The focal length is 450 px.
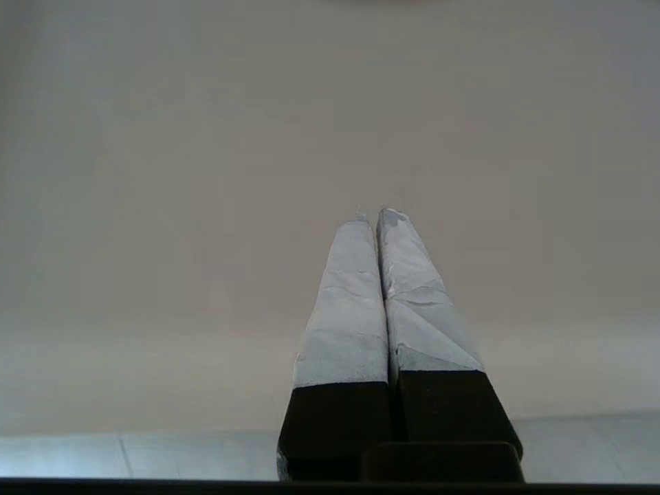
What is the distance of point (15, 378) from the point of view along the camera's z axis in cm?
24.8

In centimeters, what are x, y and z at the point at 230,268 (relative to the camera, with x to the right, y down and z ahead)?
(-6.2, 1.3, 28.0)

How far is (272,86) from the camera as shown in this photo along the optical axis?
329mm

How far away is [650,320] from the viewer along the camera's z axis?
294 mm

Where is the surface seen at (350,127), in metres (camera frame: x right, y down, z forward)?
(0.015, -0.087, 0.323)

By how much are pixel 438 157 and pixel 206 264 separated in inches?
6.88

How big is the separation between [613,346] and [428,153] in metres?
0.18

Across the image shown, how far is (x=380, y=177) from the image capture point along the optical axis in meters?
0.31

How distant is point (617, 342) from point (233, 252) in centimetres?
25.6

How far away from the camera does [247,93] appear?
0.33 m

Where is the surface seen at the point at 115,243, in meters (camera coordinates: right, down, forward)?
(-0.134, -0.003, 0.280)

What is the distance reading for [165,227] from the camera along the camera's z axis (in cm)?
28.6

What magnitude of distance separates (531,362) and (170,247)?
238mm

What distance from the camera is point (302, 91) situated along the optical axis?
13.00 inches

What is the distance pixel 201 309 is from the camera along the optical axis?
270 mm

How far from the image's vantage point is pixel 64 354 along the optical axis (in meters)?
0.26

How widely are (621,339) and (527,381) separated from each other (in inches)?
2.93

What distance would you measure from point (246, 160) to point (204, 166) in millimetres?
28
